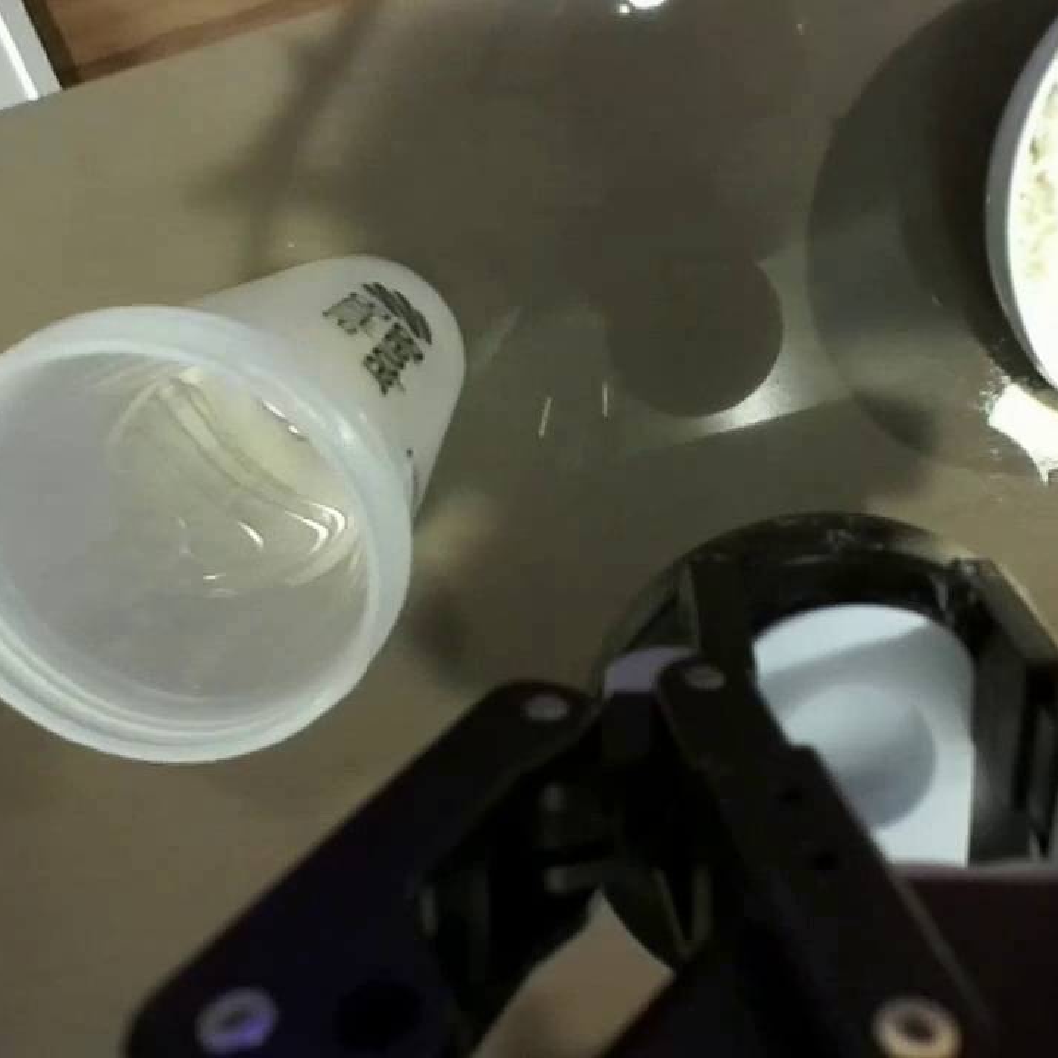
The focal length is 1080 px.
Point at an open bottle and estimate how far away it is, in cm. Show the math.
Location: (77, 548)
Endpoints: (153, 306), (252, 752)
Span in the image = sqrt((252 - 153)^2 + (752 - 306)^2) = 457 px
Real span ≈ 8.9 cm
Distance from the camera = focal length * real span / span in the image = 1080 * 8.9 / 457 = 21.0 cm
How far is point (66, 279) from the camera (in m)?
0.37
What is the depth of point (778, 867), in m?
0.09
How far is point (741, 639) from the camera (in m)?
0.14
